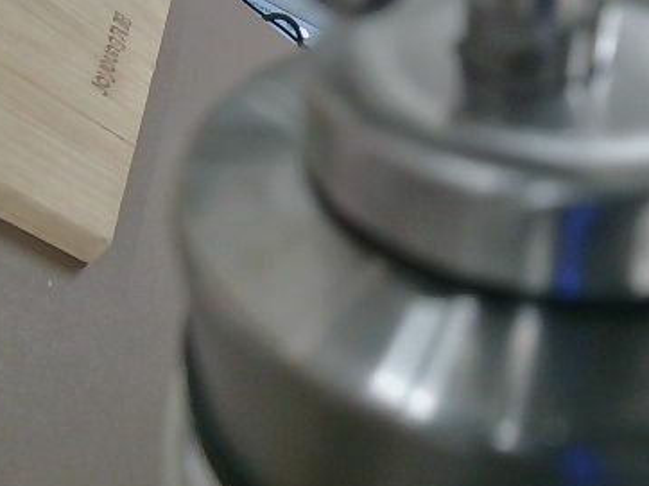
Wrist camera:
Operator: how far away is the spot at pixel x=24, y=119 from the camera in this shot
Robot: 349 mm.
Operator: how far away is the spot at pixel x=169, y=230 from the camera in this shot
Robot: 394 mm.
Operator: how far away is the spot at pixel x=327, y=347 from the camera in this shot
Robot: 136 mm.
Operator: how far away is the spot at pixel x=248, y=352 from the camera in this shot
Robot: 142 mm.
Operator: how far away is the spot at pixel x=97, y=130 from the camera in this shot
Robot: 377 mm.
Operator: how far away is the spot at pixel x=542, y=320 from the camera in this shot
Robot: 138 mm.
